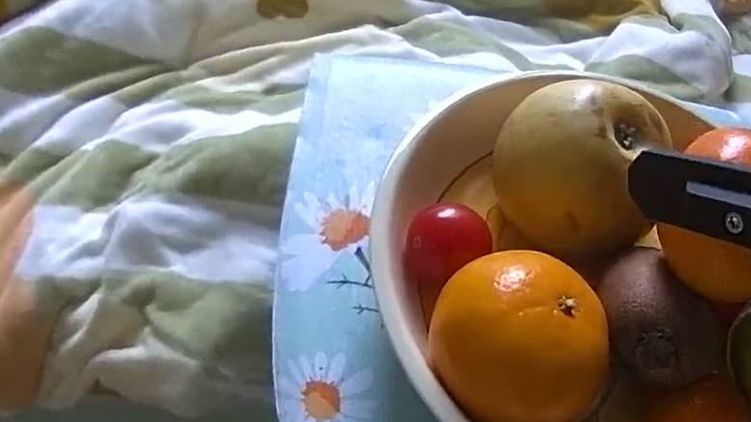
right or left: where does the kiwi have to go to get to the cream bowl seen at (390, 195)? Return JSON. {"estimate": "left"}
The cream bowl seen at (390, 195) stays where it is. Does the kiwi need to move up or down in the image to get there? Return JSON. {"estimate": "up"}
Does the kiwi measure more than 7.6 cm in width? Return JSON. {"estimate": false}
